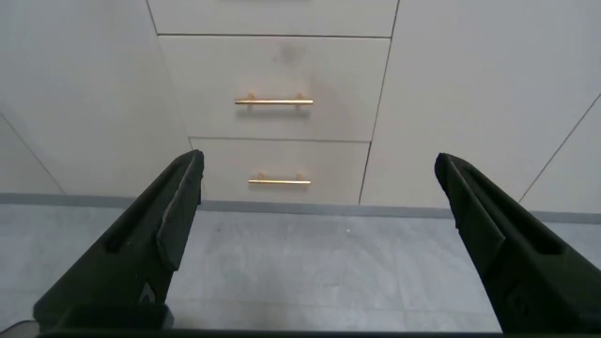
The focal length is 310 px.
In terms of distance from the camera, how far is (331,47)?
565mm

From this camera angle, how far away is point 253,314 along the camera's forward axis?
2.314 ft

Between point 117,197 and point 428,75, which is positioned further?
point 117,197

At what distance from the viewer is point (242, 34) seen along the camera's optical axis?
54.8 centimetres

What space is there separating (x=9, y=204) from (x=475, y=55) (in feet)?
4.265

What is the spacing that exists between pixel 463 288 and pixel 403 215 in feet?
0.800

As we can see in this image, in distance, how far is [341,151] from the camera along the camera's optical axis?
29.43 inches

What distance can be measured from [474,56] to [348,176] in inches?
15.36

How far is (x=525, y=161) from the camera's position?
0.772 meters

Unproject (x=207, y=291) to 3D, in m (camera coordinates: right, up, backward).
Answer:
(-0.224, -0.297, -0.739)

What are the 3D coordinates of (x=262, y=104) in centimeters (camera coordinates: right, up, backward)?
(-7.9, 13.7, -65.4)

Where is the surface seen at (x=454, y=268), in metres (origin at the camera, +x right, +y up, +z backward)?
(0.404, -0.262, -0.796)

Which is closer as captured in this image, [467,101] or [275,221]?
[467,101]

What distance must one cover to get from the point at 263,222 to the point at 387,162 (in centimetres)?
38.2

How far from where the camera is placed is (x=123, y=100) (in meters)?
0.650

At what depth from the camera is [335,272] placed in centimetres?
77.8

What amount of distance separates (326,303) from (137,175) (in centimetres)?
59.3

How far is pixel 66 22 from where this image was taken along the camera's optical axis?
53.4 centimetres

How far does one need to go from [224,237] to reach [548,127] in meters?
0.837

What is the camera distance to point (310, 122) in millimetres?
689
